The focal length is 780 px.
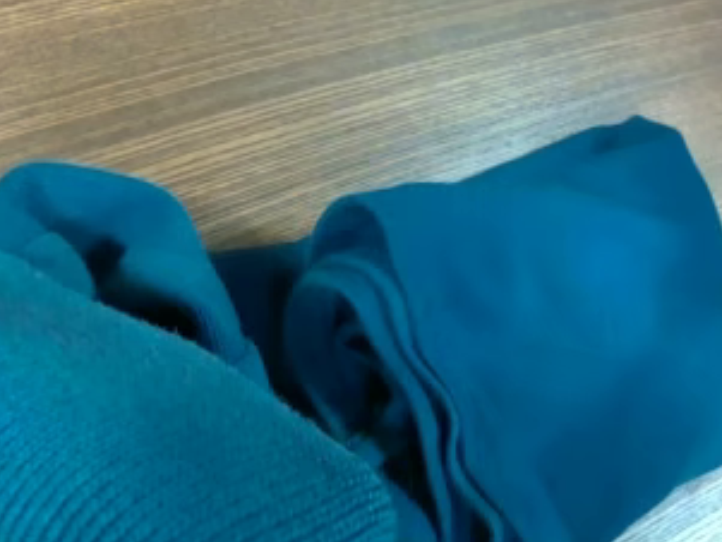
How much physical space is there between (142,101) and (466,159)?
0.491ft

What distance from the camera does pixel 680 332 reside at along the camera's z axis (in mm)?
338

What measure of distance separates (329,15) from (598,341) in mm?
182

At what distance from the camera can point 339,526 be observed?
76mm

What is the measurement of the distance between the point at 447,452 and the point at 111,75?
0.19m

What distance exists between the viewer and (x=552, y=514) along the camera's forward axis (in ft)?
0.94

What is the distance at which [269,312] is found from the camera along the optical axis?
0.955ft

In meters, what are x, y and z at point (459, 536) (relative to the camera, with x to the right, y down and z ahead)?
(0.033, 0.090, 0.273)

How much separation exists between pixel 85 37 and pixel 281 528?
27.6cm

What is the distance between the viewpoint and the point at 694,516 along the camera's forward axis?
15.04 inches

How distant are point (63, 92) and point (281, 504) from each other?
10.24 inches

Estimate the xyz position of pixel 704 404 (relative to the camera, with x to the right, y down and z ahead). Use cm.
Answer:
(14.2, 5.5, 34.0)

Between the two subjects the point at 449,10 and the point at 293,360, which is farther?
the point at 449,10

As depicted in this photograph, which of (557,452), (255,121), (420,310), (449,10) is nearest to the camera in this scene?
(420,310)

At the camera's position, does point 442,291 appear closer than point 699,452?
Yes

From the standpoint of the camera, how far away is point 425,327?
27.4cm

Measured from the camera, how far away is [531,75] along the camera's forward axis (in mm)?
391

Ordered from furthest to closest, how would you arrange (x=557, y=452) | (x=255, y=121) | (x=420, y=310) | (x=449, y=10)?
(x=449, y=10) > (x=255, y=121) > (x=557, y=452) > (x=420, y=310)

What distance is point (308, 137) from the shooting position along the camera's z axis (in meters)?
0.33

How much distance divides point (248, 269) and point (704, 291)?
199 mm

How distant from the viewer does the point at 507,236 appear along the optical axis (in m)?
0.30

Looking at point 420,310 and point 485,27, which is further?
point 485,27

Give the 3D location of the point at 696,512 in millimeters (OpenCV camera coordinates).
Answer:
(157, 113, 383)
